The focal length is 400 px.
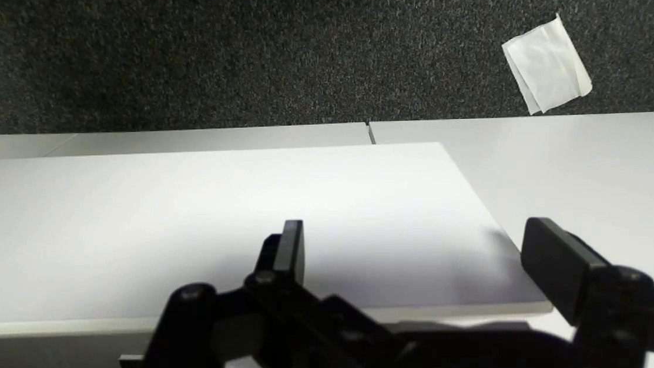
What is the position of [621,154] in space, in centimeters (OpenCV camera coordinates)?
(46.9, -4.6, 63.4)

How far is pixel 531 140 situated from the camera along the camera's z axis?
0.708 meters

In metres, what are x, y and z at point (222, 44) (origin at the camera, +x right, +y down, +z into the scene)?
(-0.233, -0.312, 0.904)

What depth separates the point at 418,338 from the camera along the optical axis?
0.085m

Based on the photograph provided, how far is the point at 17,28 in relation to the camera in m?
0.889

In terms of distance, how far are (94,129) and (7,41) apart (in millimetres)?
246

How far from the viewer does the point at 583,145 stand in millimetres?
677

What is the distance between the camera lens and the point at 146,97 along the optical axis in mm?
958

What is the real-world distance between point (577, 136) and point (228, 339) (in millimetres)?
785

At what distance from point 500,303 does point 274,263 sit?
0.091 m

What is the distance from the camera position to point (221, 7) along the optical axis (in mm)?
870

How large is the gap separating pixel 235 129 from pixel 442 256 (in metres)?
0.716

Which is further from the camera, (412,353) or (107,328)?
(107,328)

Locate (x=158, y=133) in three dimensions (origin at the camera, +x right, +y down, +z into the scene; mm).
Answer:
(-346, -104, 834)

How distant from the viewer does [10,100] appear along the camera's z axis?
961mm

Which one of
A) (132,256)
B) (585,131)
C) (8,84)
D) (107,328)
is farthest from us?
(8,84)

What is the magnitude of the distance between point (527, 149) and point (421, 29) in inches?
14.94

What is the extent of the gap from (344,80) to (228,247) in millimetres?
803

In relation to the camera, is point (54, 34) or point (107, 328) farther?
point (54, 34)

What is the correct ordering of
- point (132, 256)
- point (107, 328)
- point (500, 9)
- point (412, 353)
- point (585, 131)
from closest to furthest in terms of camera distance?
point (412, 353) < point (107, 328) < point (132, 256) < point (585, 131) < point (500, 9)

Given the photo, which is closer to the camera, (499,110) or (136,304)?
(136,304)

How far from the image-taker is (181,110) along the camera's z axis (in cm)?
97.2

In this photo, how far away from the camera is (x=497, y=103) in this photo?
0.965m
